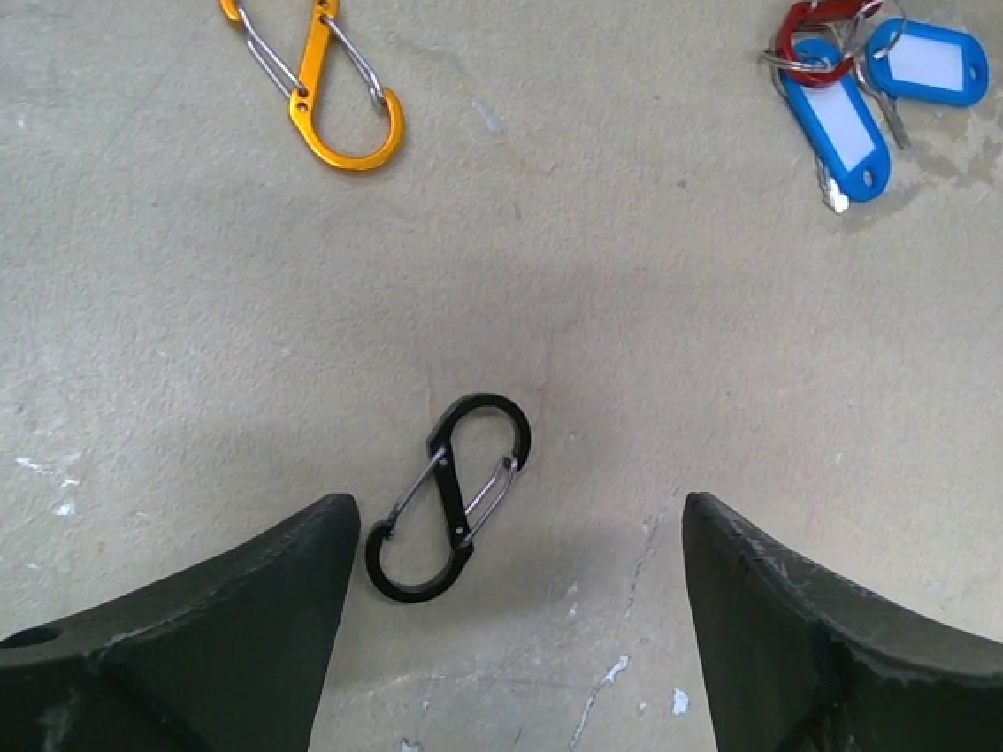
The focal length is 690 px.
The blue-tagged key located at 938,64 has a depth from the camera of 20.6 cm.
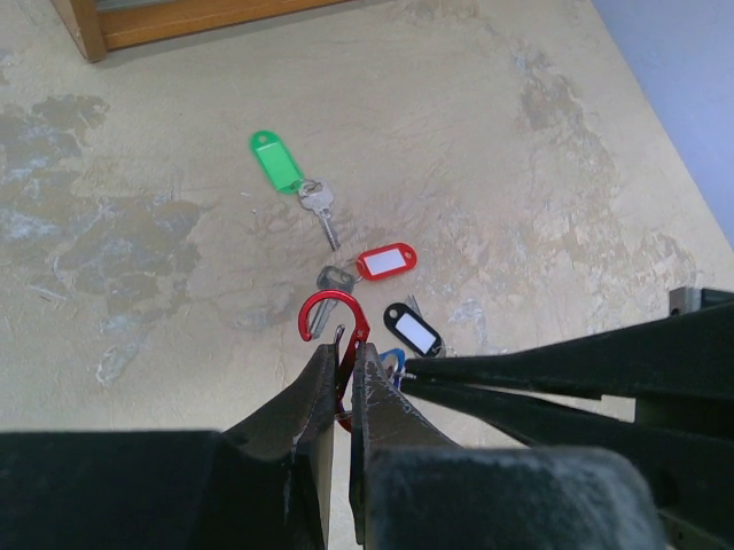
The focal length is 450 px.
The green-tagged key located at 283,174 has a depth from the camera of 30.2 cm.
